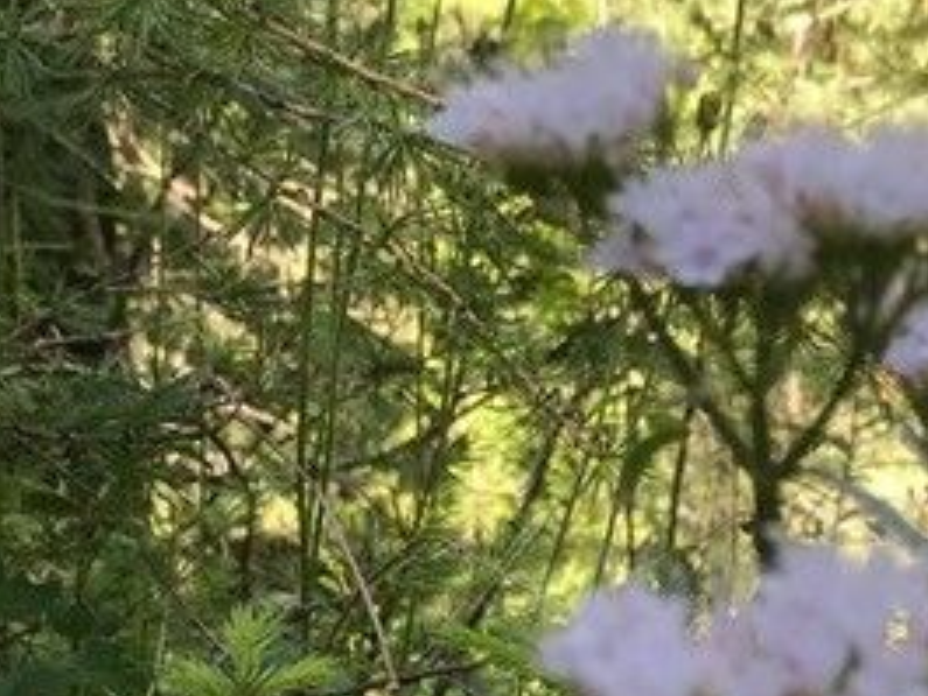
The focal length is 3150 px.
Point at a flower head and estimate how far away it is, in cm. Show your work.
Position in the image: (565, 106)
Edge pixels: (435, 138), (688, 71)
Apparent size = sqrt((688 - 435)^2 + (138 - 71)^2) = 262 px
Real size: about 3.6 cm
Distance from the camera = focal length * real size / apparent size = 3150 * 3.6 / 262 = 43.3 cm
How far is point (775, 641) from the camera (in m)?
0.410
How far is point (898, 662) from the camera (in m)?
0.410
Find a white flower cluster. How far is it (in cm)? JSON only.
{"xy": [775, 655], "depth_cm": 40.9}
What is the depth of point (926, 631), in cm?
41.8
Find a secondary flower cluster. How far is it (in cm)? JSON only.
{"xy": [754, 201], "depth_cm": 42.1}
